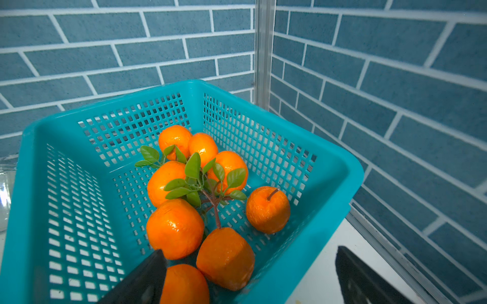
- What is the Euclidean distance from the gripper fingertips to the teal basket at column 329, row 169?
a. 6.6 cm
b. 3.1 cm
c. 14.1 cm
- c
